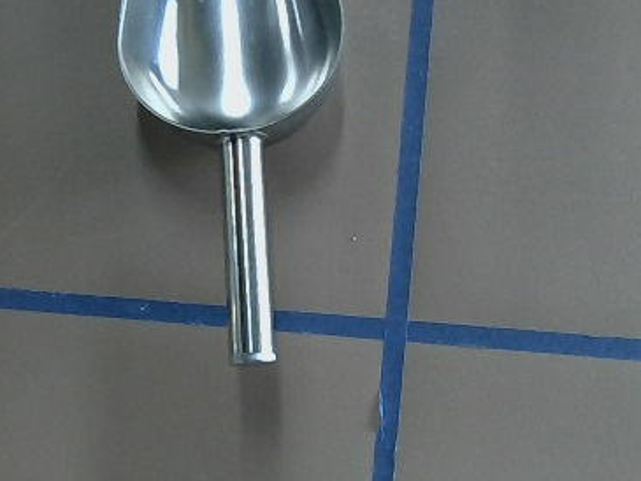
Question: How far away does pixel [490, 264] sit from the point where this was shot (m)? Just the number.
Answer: 0.375

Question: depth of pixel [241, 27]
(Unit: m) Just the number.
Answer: 0.369

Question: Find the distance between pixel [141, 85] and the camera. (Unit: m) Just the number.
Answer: 0.352

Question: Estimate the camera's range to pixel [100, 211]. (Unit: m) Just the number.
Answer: 0.387

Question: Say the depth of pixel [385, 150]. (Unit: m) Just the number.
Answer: 0.384

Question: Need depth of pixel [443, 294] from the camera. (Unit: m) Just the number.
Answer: 0.375

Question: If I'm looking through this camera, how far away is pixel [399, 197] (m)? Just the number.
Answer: 0.381

